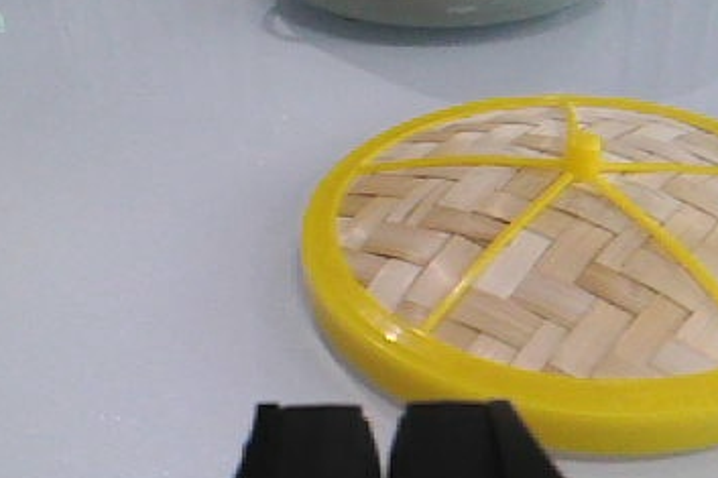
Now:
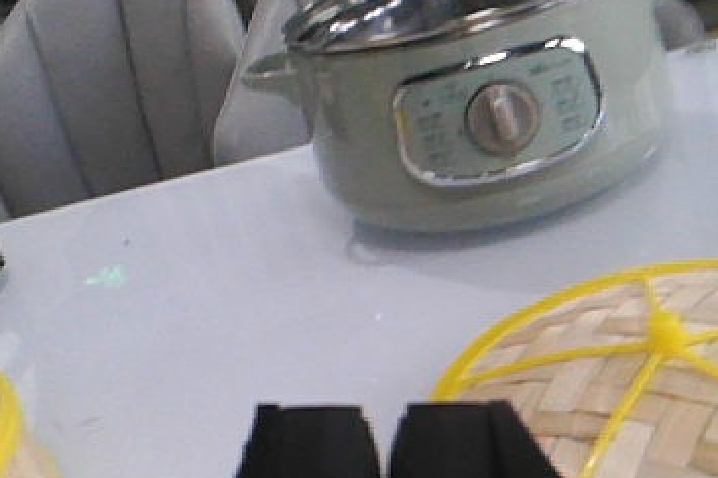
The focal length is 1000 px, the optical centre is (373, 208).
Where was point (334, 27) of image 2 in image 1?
out of view
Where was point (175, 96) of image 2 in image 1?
out of view
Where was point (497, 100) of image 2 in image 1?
out of view
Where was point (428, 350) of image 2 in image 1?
[331, 133]
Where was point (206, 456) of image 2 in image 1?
[78, 188]
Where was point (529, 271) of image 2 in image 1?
[450, 78]
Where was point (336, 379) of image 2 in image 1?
[230, 141]
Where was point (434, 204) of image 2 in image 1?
out of view
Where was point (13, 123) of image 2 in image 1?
out of view
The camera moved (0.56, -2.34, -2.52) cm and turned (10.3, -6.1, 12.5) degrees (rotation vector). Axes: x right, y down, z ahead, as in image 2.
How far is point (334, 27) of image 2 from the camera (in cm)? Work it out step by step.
In image 1: out of view, so can't triangulate
Depth by eye ≈ 63.0 cm
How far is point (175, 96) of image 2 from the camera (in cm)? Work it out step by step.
In image 1: out of view, so can't triangulate
Depth by eye ≈ 152.9 cm
